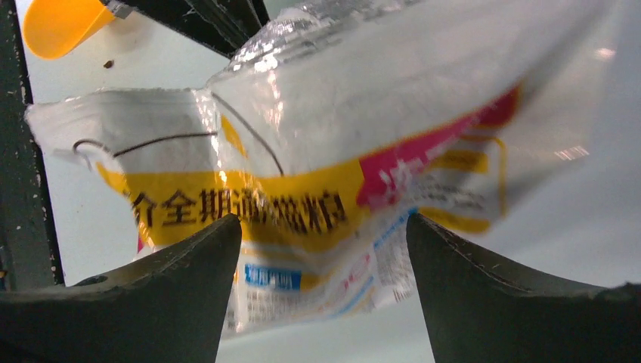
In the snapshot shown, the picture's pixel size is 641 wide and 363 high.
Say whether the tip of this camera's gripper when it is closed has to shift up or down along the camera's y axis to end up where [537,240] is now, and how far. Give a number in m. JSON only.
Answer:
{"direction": "down", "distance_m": 0.045}

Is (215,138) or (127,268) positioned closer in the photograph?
(127,268)

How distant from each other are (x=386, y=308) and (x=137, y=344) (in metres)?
0.311

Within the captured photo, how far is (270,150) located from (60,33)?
1.173 ft

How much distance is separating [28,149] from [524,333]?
1.600ft

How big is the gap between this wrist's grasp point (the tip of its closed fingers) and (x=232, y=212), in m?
0.044

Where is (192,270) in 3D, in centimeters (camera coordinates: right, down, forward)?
(-3.9, 2.6, 9.7)

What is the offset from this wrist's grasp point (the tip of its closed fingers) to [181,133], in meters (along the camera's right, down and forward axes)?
(-0.067, -0.041, 0.006)

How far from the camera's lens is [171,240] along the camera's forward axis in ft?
0.501

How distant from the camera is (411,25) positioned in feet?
0.335

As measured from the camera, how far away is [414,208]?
147 mm

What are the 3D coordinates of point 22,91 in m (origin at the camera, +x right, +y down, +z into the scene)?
(-0.348, -0.104, 0.372)

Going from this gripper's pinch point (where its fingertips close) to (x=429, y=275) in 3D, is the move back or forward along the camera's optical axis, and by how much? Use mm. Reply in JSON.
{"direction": "back", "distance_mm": 34}

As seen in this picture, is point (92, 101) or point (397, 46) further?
point (92, 101)

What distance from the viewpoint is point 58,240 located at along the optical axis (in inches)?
14.17

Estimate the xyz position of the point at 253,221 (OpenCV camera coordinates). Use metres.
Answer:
(-0.033, 0.018, 0.152)

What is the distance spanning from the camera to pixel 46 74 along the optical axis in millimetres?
374

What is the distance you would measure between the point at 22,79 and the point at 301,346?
44.0 centimetres

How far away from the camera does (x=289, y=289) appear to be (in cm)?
15.1

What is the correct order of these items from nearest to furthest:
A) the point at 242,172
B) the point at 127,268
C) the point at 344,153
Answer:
the point at 127,268 < the point at 344,153 < the point at 242,172

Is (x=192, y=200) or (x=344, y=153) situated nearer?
(x=344, y=153)

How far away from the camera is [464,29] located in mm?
105

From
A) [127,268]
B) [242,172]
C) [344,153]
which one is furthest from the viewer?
[242,172]

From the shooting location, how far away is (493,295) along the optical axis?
0.235 ft

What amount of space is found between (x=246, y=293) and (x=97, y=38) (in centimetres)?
38.5

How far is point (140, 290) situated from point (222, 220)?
63 millimetres

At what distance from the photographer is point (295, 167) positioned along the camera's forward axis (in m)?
0.117
